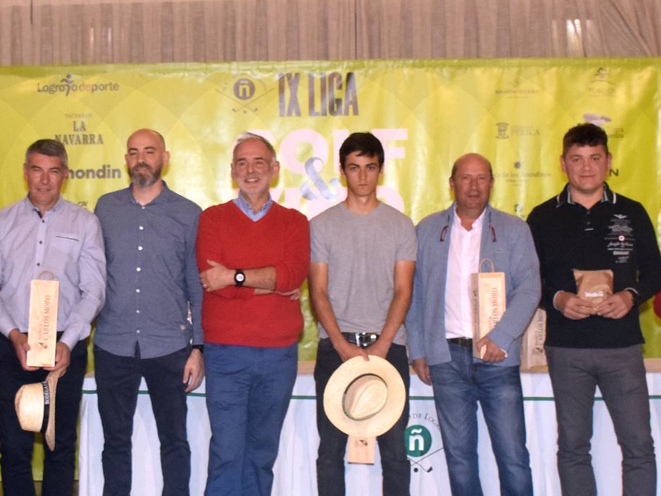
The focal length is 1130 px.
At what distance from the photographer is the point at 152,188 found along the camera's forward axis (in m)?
4.17

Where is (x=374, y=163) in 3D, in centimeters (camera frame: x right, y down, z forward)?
(15, -31, 418)

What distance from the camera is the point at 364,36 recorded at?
7.01m

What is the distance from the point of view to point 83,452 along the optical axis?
4482mm

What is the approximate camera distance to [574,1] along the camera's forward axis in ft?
23.3

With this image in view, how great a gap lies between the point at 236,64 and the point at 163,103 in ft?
1.49

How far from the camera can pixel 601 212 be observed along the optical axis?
435 cm

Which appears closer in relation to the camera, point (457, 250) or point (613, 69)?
point (457, 250)

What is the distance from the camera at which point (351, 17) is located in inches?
276

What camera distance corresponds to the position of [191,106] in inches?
243

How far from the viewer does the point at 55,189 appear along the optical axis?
162 inches

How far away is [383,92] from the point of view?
6249 mm

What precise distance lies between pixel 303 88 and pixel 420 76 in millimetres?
640

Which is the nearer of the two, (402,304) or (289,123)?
(402,304)

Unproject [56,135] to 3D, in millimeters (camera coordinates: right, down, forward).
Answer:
(-1497, -614, 6026)

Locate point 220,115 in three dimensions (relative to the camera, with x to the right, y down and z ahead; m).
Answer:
(-0.61, -0.73, 6.20)

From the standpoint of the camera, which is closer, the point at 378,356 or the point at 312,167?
the point at 378,356

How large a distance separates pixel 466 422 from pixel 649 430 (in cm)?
66

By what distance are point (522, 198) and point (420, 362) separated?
229 cm

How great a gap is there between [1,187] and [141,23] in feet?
5.08

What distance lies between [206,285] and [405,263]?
75 cm
